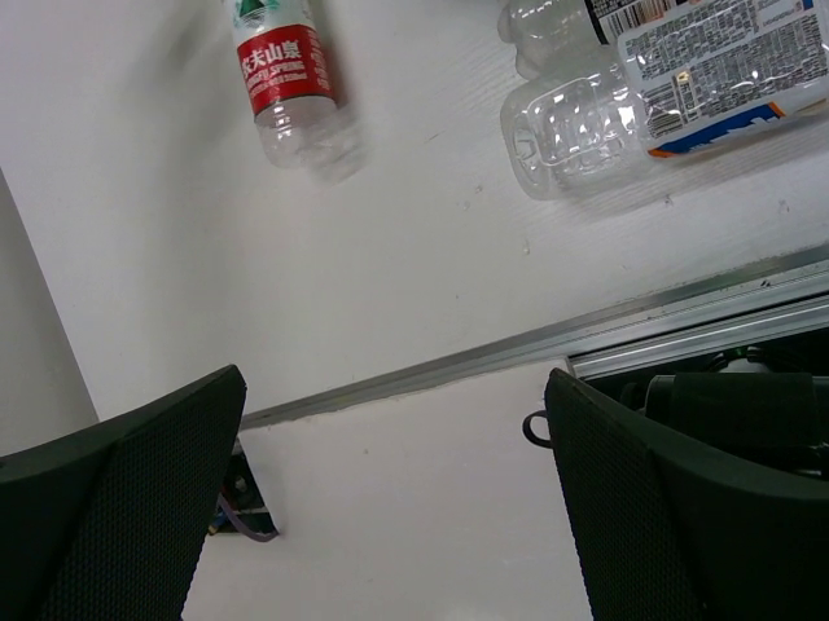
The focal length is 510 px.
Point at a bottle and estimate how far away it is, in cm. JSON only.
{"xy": [275, 32], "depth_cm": 36.1}
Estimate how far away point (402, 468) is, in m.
0.454
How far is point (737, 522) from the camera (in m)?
0.060
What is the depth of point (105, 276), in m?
0.693
